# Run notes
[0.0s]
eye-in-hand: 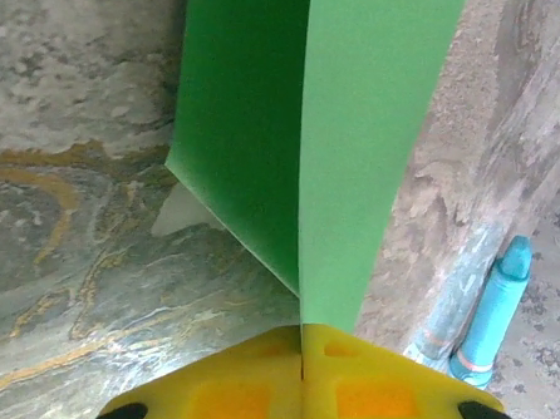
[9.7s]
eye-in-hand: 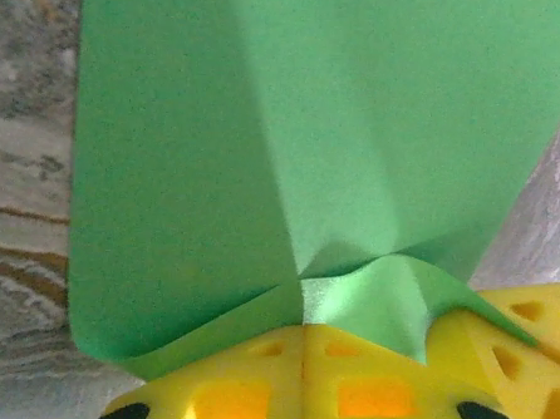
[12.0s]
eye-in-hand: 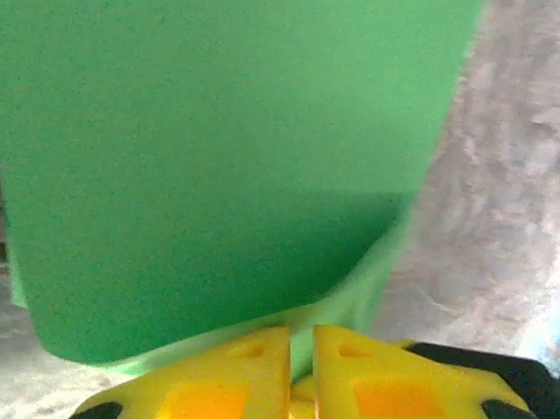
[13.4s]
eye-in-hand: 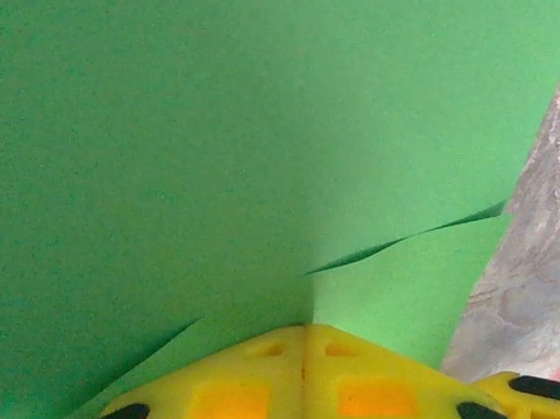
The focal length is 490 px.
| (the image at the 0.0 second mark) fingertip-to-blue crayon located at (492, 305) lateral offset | right 186 millimetres |
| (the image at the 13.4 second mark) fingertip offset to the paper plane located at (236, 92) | left 8 millimetres, then up 55 millimetres, then back 13 millimetres |
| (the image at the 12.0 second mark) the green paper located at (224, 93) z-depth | 80 millimetres |
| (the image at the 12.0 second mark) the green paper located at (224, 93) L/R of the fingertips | left |
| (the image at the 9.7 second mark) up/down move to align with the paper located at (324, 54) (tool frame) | up 57 millimetres |
